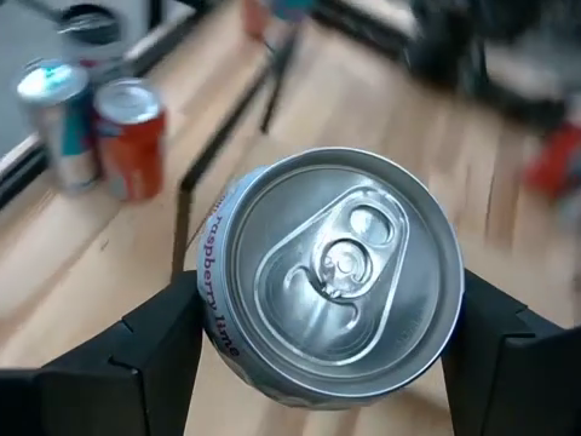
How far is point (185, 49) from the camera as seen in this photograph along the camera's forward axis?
0.562 metres

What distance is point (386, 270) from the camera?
0.279ft

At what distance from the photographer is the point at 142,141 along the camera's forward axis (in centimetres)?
33.6

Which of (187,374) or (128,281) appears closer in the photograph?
(187,374)

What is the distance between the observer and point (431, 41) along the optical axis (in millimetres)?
643

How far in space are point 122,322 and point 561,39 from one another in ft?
1.901

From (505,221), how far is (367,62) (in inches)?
12.83

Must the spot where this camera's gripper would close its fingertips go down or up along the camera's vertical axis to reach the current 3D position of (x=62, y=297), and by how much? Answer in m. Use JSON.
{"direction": "down", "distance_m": 0.055}

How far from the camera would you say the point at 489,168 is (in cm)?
60.2

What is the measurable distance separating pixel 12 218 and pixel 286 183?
400mm

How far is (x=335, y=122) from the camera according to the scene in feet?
1.864

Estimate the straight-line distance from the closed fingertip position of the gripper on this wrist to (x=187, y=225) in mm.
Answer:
191

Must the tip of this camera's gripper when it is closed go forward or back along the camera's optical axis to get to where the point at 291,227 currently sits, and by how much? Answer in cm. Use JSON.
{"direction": "back", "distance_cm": 2.5}

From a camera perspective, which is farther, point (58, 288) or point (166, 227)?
point (166, 227)

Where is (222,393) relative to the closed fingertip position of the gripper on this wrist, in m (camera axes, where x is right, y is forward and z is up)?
(-0.063, 0.239, -0.139)

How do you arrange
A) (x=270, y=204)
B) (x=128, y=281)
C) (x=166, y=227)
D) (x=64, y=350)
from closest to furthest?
(x=270, y=204), (x=64, y=350), (x=128, y=281), (x=166, y=227)

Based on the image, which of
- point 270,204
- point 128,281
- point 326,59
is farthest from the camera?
point 326,59

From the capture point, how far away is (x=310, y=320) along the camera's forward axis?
0.266 feet

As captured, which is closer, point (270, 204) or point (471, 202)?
point (270, 204)

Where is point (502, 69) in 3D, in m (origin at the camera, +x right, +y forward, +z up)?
(0.363, 0.705, 0.255)

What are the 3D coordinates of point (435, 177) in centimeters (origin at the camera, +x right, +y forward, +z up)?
(19.9, 56.4, 5.6)

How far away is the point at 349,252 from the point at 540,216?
597 mm

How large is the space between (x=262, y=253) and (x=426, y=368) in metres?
0.040

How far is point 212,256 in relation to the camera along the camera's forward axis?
0.081m

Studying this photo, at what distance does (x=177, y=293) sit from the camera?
85 millimetres

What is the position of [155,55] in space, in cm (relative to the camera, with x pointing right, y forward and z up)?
(-18.7, 52.8, 22.5)

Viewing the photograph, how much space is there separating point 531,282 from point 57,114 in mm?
506
